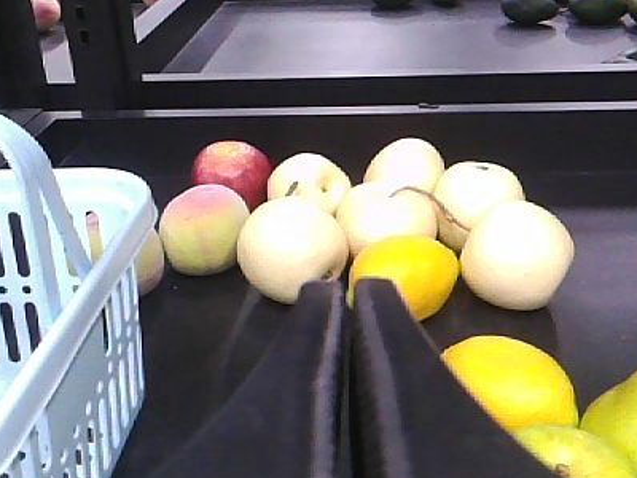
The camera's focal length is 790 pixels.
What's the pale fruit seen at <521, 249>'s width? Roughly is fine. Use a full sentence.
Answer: The estimated width of the pale fruit seen at <521, 249> is 3 in.
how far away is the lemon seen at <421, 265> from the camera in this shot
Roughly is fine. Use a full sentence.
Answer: Seen from the camera, the lemon seen at <421, 265> lies at a depth of 22 in.
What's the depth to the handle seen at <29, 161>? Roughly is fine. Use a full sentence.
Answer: The photo places the handle seen at <29, 161> at a depth of 13 in.
